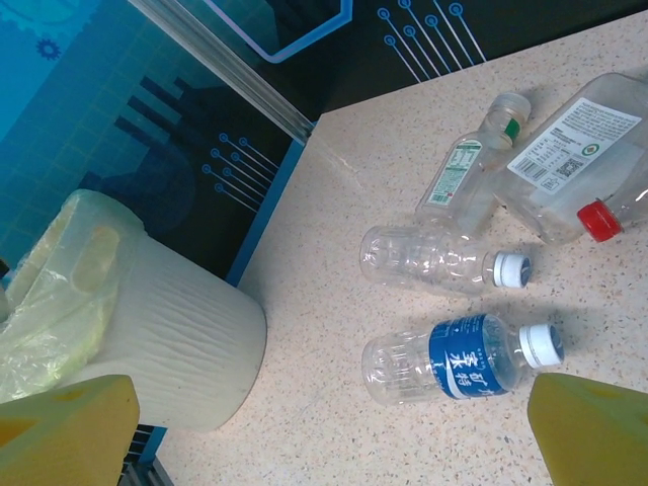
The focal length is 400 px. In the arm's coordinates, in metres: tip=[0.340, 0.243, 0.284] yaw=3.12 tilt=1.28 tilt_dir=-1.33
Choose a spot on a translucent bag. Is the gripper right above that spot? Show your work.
Translucent bag: at (52, 304)
Where the gripper would land: below the picture
Gap right in the picture ≈ -0.352 m
Gap up in the picture ≈ 0.176 m
Picture right, in the arm's axes = (cos(yaw), sin(yaw)) = (cos(3.12), sin(3.12)) = (-1.000, 0.022)
Picture up, in the arm's axes = (-sin(yaw), cos(yaw)) = (-0.022, -1.000)
Move = gap right * picture right + gap up * picture up = -0.352 * (-1.000, 0.022) + 0.176 * (-0.022, -1.000) = (0.348, -0.184) m
Goal = tip + move = (0.340, 0.243) + (0.348, -0.184) = (0.688, 0.059) m
Length of the move = sqrt(0.348^2 + (-0.184)^2) = 0.394 m
Lined up (within 0.02 m)? 0.394 >= 0.02, so no
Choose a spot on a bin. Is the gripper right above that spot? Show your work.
Bin: at (172, 328)
Where the gripper would land: below the picture
Gap right in the picture ≈ -0.356 m
Gap up in the picture ≈ 0.205 m
Picture right, in the arm's axes = (cos(yaw), sin(yaw)) = (cos(3.12), sin(3.12)) = (-1.000, 0.022)
Picture up, in the arm's axes = (-sin(yaw), cos(yaw)) = (-0.022, -1.000)
Move = gap right * picture right + gap up * picture up = -0.356 * (-1.000, 0.022) + 0.205 * (-0.022, -1.000) = (0.351, -0.213) m
Goal = tip + move = (0.340, 0.243) + (0.351, -0.213) = (0.691, 0.030) m
Length of the move = sqrt(0.351^2 + (-0.213)^2) = 0.411 m
Lined up (within 0.02 m)? 0.411 >= 0.02, so no
